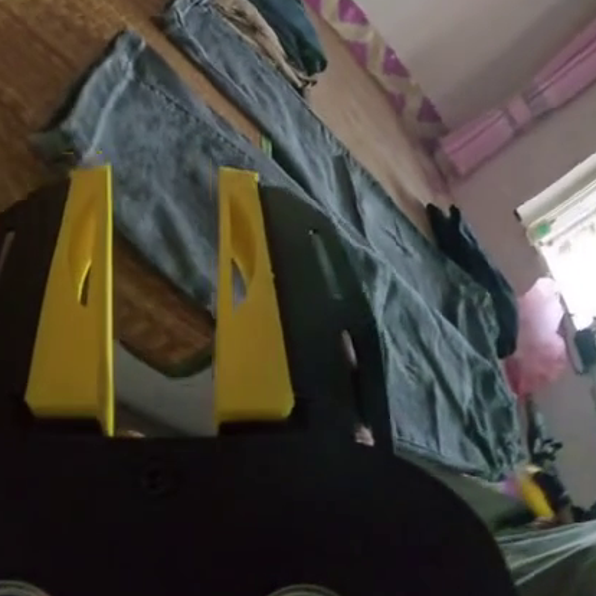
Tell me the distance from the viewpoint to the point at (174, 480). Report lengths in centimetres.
Approx. 6 centimetres.
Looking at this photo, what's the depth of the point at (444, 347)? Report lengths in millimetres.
Approx. 695 millimetres.
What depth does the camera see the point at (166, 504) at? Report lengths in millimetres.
Approx. 52 millimetres.
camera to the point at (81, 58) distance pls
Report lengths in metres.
Approx. 0.23 metres.
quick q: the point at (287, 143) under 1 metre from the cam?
Yes.
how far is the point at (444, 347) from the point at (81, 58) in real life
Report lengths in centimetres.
Approx. 66 centimetres.
